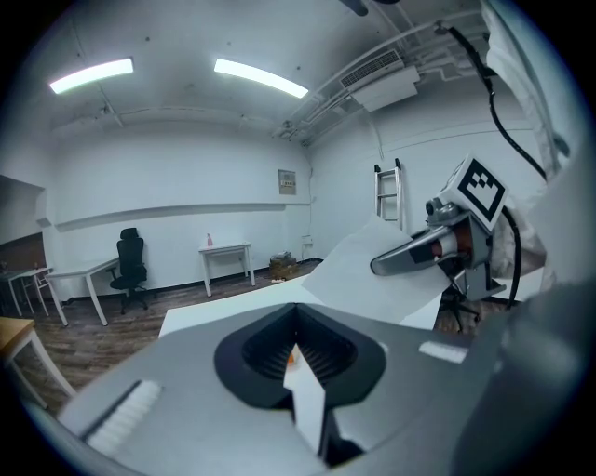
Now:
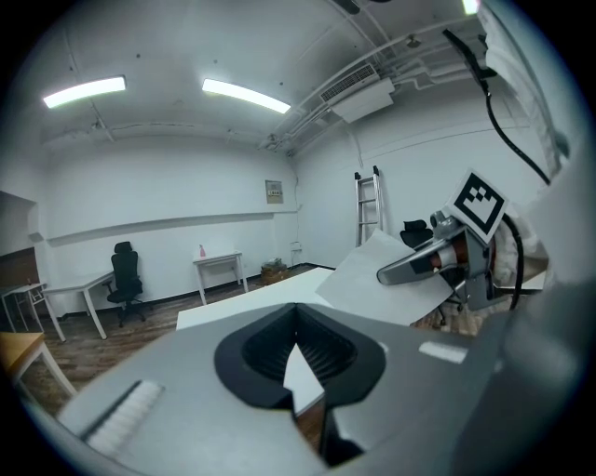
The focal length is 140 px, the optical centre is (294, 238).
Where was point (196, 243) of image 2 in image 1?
[203, 231]
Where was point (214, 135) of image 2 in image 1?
[226, 121]
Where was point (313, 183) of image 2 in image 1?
[328, 175]
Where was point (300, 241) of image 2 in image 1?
[311, 235]
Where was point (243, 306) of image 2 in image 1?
[244, 305]
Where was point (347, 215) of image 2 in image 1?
[364, 210]
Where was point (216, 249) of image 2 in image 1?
[224, 239]
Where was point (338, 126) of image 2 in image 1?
[358, 116]
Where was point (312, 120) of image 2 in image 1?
[330, 108]
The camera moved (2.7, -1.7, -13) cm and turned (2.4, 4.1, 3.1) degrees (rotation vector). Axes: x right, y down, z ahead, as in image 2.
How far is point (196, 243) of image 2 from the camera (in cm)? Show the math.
Same point in image 1: (203, 231)
Lens distortion: too large to triangulate
Depth: about 209.4 cm
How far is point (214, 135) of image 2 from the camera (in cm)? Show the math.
Same point in image 1: (226, 121)
Lens distortion: too large to triangulate
Depth: about 202.9 cm
